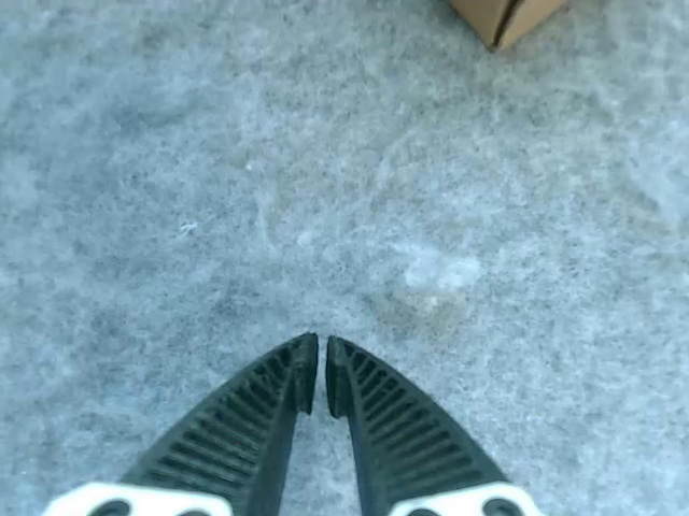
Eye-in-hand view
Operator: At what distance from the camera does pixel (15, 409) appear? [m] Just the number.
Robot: 0.139
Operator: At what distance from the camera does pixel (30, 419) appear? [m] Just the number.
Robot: 0.139
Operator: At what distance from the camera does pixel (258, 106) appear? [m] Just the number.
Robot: 0.150
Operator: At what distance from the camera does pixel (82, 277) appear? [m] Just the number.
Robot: 0.145
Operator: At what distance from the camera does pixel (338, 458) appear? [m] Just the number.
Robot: 0.133
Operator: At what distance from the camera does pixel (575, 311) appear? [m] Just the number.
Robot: 0.136
